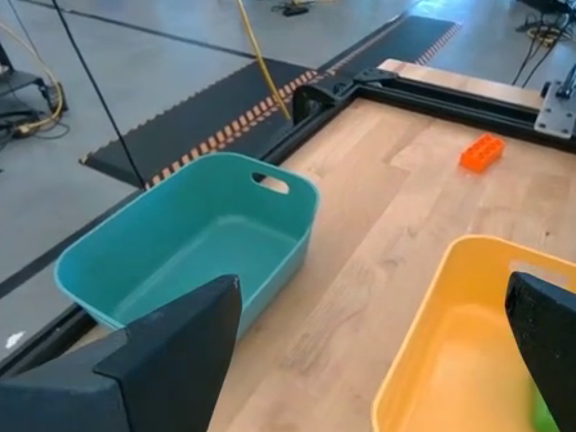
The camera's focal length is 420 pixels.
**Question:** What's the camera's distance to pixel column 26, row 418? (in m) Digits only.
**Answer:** 0.05

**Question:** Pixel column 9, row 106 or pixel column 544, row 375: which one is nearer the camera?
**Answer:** pixel column 544, row 375

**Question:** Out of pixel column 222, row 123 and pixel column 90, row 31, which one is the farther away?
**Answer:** pixel column 90, row 31

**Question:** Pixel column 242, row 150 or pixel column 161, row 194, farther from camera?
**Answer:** pixel column 242, row 150

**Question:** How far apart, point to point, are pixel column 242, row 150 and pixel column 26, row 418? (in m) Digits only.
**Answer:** 2.12

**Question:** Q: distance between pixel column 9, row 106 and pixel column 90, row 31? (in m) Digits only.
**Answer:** 1.36

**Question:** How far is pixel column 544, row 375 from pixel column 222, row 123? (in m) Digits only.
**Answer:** 2.36

